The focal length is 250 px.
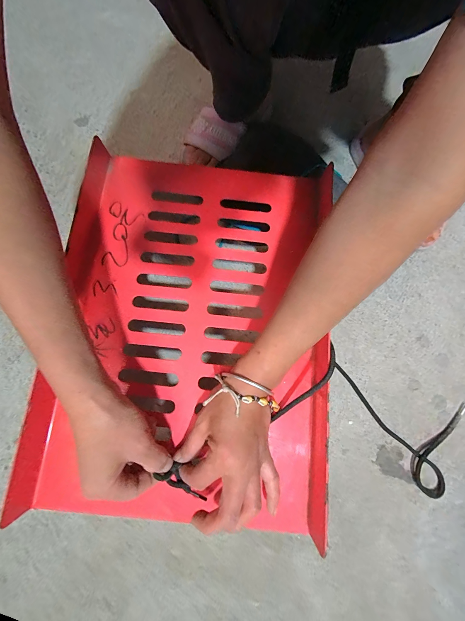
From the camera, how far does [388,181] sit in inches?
6.38

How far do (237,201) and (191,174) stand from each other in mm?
80

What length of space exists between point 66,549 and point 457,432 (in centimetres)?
56.8

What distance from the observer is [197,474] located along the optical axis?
0.234 m

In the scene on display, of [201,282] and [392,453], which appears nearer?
[201,282]

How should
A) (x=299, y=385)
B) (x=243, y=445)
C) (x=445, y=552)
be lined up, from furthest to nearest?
1. (x=445, y=552)
2. (x=299, y=385)
3. (x=243, y=445)

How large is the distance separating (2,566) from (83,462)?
0.290 m

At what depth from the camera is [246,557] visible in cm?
32.8

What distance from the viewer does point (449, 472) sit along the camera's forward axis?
361 mm

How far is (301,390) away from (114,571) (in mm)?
338

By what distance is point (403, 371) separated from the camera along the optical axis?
38.7 cm

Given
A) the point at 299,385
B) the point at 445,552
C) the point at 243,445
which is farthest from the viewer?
the point at 445,552

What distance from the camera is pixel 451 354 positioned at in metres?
0.393

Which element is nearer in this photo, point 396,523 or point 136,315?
point 136,315

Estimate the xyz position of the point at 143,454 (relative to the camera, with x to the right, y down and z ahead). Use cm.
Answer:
(-7.7, 12.4, 21.8)

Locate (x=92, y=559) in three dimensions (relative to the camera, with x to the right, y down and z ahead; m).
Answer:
(-0.181, 0.321, 0.329)

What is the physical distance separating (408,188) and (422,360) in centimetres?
34.0

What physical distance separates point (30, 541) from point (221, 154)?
61.1 cm

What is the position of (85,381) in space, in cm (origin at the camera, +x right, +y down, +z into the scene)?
(-11.5, 5.5, 19.5)

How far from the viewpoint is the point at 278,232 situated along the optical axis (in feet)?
1.099

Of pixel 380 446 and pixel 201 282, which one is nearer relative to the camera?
pixel 201 282

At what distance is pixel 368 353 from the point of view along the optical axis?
390mm

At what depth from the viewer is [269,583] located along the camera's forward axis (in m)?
0.325
